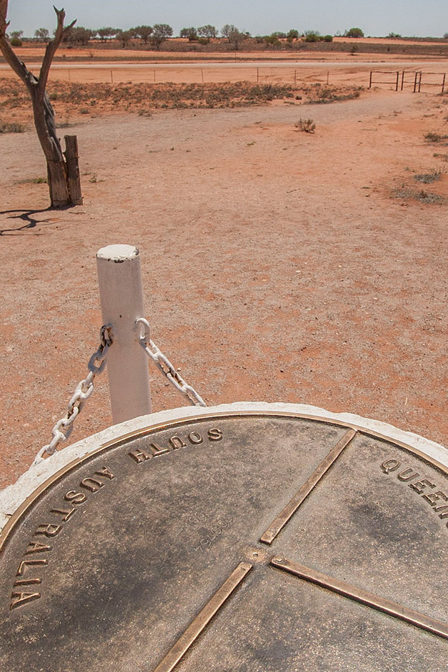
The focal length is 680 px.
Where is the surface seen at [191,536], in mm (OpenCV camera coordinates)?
(-93, 579, 2008)

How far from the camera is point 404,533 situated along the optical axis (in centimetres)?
200

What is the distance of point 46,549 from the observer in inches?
78.4

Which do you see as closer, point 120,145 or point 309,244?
point 309,244

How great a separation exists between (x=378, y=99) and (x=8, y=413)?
24.9 m

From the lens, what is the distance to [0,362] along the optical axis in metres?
5.12

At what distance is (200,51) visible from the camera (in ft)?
244

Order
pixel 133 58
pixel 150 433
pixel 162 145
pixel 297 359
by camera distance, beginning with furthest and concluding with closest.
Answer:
pixel 133 58 > pixel 162 145 > pixel 297 359 > pixel 150 433

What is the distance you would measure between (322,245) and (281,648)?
645cm

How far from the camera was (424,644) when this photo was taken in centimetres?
166

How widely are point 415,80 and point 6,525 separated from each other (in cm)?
3543

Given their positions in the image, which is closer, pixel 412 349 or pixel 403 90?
pixel 412 349

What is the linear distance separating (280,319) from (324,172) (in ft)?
22.6

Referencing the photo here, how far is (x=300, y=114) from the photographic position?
2107 centimetres

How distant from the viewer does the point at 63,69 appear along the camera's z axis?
5190 cm

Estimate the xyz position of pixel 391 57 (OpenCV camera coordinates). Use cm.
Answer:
(1627, -2715, 6509)

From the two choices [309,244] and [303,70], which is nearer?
[309,244]

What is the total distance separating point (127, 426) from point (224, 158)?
37.5 feet

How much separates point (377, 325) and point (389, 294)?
80 centimetres

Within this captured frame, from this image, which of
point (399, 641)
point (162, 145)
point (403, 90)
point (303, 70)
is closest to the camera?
point (399, 641)

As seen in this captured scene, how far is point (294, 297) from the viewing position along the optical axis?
6201 mm

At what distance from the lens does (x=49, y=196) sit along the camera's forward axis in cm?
1037

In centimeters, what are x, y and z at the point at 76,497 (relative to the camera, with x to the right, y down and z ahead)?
(-46, 51, 219)
